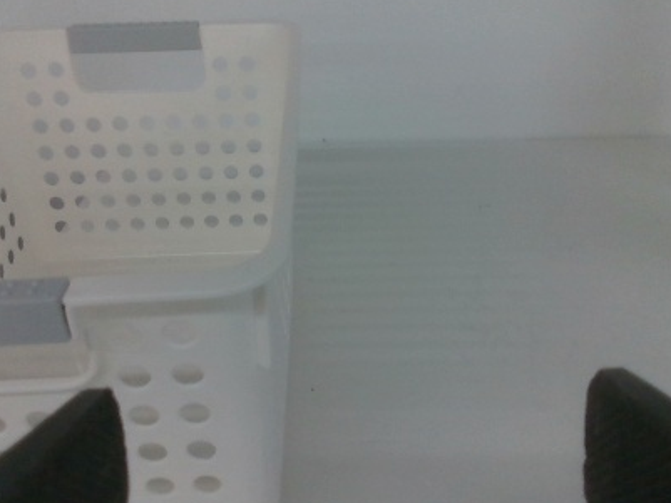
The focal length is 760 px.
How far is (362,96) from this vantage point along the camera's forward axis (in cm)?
63.4

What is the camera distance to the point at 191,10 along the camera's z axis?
596 millimetres

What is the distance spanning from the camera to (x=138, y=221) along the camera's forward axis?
48.1 centimetres

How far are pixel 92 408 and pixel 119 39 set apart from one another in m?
0.359

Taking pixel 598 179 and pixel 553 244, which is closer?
pixel 553 244

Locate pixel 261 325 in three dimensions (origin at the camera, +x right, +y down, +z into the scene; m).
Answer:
(-0.022, 0.022, 0.223)

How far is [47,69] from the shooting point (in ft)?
1.418

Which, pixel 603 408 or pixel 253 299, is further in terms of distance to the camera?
pixel 253 299

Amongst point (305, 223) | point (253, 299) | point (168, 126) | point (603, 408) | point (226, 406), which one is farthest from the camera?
point (305, 223)

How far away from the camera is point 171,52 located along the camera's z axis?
0.424 metres

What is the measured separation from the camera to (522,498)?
31.6 cm

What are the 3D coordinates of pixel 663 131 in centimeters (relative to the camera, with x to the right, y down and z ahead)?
(27.6, -10.2, 63.8)

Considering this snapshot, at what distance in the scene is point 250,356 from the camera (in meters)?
0.228

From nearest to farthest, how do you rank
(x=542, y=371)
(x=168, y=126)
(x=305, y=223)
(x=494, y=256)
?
1. (x=542, y=371)
2. (x=168, y=126)
3. (x=494, y=256)
4. (x=305, y=223)

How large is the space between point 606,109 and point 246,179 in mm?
333

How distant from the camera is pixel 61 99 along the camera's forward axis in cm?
44.1

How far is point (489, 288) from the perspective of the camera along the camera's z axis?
1.508 feet

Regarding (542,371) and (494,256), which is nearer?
(542,371)

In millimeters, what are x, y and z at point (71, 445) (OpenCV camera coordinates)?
(-33, 24, 97)

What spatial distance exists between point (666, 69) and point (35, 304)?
1.832 feet

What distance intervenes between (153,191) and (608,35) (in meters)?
0.378

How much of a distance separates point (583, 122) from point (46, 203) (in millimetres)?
429

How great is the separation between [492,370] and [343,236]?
0.171 metres
